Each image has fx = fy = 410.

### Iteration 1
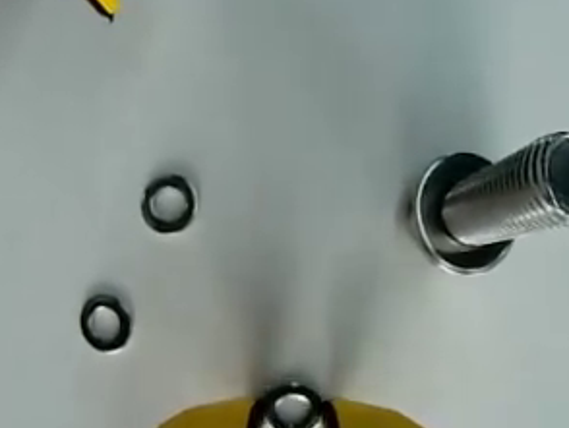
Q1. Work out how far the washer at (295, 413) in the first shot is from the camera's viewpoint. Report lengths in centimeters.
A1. About 11.9 cm.

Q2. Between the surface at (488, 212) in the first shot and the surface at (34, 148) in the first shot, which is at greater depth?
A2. The surface at (34, 148) in the first shot is more distant.


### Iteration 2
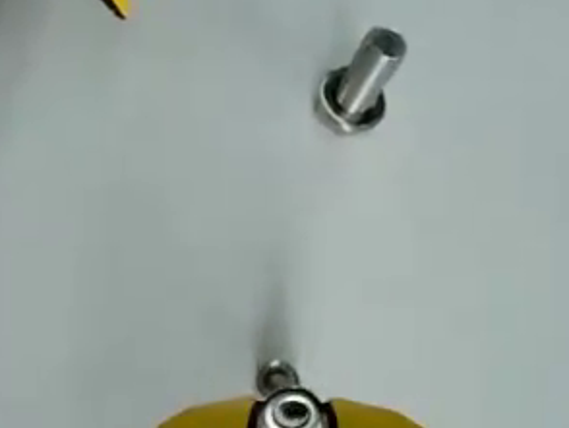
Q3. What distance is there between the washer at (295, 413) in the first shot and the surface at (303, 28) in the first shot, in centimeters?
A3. 13.3 cm

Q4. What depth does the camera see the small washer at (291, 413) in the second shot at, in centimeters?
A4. About 11.9 cm.

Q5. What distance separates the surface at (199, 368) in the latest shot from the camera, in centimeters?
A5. 18.0 cm, roughly.

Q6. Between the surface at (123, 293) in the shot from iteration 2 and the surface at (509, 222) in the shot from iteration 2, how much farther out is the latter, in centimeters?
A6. by 4.2 cm

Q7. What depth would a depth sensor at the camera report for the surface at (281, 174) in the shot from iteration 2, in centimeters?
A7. It's about 20.8 cm away.

